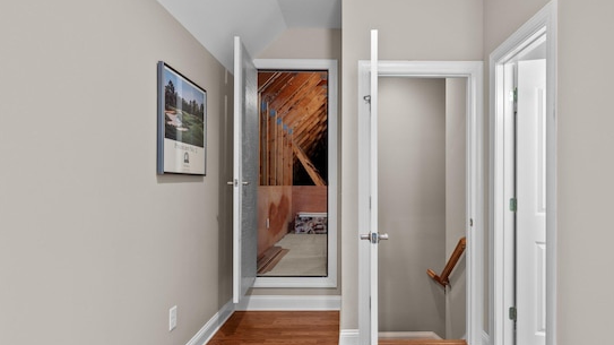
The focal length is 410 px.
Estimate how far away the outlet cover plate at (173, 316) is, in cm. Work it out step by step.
Edges: (173, 306), (172, 330)
Actual size ≈ 13.6 cm
Apparent size = sqrt((173 - 172)^2 + (330 - 306)^2) = 24 px
Depth = focal length * actual size / apparent size = 410 * 13.6 / 24 = 232.3 cm
